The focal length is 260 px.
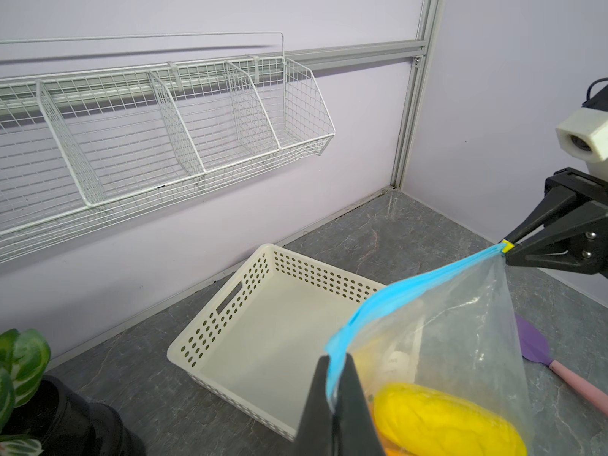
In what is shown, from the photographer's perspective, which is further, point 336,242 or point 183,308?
point 336,242

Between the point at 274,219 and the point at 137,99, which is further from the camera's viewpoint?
the point at 274,219

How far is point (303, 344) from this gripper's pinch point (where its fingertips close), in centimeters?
40.5

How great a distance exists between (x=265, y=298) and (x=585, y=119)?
0.523 meters

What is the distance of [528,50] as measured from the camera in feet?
1.667

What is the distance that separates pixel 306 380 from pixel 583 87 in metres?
0.747

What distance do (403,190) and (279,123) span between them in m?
0.555

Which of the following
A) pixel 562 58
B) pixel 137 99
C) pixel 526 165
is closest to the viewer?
pixel 137 99

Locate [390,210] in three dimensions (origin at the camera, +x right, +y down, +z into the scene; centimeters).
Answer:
(27.4, -5.2, 77.6)

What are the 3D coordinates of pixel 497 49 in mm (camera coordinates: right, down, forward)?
(454, -392, 550)

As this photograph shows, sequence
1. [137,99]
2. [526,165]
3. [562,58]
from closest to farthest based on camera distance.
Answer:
[137,99] < [562,58] < [526,165]

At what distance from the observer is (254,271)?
0.537 meters

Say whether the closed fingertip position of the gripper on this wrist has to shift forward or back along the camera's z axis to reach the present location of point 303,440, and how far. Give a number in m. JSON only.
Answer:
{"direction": "back", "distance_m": 0.034}

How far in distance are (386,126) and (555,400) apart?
690 millimetres

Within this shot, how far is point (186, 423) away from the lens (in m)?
0.405

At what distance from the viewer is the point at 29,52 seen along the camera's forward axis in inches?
12.62

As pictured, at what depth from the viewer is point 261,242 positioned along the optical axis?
0.681 meters

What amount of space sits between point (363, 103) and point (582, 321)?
0.667 meters

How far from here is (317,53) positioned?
1.628 ft

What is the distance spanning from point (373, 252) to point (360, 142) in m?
0.302

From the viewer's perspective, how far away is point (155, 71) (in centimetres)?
38.1

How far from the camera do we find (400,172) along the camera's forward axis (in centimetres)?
86.9

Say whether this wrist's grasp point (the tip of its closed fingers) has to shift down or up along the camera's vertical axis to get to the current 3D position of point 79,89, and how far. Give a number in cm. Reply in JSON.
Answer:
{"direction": "up", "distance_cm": 21.2}

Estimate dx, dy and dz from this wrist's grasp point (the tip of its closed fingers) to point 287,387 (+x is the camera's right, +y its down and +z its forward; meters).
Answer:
(-0.034, 0.194, 0.330)

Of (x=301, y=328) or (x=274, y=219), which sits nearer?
(x=301, y=328)

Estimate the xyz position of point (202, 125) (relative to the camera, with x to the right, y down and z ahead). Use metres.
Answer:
(-0.175, -0.169, 0.466)

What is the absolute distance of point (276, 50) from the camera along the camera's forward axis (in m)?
0.474
